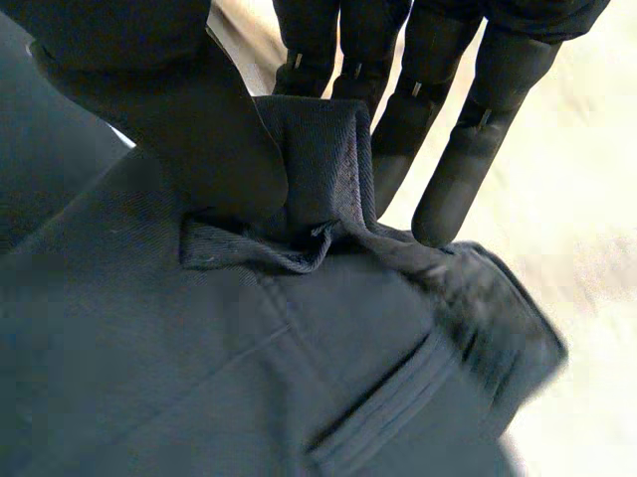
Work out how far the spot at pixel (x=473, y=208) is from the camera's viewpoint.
0.658 m.
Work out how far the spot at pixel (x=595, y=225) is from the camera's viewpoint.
0.564 m.
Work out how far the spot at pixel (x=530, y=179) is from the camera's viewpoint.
0.632 m.
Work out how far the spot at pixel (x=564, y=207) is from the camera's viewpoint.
0.592 m.
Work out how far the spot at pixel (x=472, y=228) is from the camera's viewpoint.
0.646 m.
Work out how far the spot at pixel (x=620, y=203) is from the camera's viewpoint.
0.560 m.
